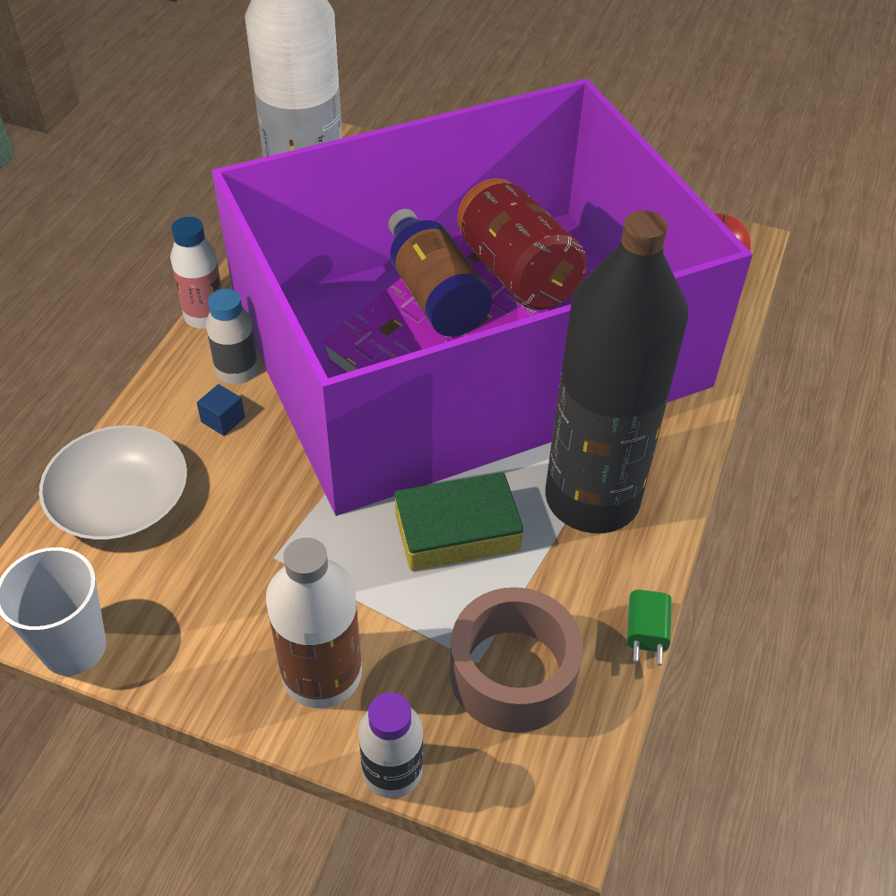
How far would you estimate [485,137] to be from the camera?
1138 mm

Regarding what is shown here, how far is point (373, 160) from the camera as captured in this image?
1.100m

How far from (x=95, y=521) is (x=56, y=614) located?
0.346 ft

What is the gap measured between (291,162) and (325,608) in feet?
1.570

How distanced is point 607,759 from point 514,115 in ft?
2.116

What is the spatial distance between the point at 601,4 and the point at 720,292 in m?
2.739

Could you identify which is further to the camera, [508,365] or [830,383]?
[830,383]

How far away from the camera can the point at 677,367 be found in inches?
41.50

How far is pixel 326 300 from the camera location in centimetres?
117.0

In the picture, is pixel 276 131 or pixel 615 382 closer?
pixel 615 382

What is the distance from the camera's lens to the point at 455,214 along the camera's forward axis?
1.198 m

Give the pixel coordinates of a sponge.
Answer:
(458, 521)

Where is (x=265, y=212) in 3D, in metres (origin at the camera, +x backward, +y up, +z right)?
(-1.091, 0.231, -0.179)

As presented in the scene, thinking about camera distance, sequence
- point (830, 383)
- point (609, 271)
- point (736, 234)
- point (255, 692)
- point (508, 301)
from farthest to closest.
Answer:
point (830, 383), point (736, 234), point (508, 301), point (255, 692), point (609, 271)

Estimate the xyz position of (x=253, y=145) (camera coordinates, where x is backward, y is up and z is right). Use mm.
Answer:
(-2931, 797, -514)

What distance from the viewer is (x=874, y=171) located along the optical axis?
2.909 meters

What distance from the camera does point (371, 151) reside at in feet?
3.580

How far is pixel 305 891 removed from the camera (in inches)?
67.26
